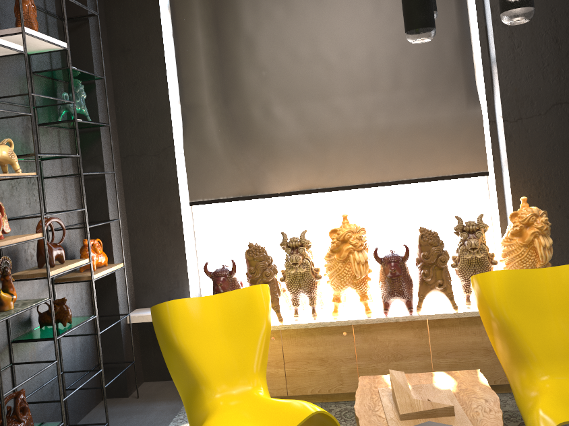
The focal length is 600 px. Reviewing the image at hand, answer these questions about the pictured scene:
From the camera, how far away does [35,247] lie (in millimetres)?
3632

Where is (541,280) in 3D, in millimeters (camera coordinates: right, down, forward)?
(1269, 334, 2996)

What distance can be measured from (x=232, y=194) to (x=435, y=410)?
2242 mm

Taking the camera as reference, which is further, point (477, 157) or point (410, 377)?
point (477, 157)

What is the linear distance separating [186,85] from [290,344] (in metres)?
2.03

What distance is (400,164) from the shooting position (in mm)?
4251

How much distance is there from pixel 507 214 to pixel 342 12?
6.04ft

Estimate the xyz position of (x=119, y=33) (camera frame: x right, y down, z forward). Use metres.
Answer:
(-1.26, -1.37, 4.45)

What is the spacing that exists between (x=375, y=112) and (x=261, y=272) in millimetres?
1437

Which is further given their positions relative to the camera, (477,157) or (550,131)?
(477,157)

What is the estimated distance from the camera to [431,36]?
26.6 m

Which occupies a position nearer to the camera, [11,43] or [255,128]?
[11,43]

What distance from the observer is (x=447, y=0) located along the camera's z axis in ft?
13.5

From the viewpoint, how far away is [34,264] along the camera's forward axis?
11.9ft

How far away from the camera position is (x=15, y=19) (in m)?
3.39

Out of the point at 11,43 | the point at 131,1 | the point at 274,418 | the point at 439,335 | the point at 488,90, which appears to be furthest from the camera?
the point at 131,1

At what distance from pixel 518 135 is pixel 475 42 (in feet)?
2.65

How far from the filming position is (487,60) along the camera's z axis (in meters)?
4.11

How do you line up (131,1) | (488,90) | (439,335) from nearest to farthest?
(439,335), (488,90), (131,1)

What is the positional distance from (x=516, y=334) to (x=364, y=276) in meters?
1.04

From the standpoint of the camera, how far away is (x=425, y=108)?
4189 mm

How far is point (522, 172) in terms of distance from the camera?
12.9 ft

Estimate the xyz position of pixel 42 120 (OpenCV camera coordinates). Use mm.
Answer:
(-1563, -599, 3799)
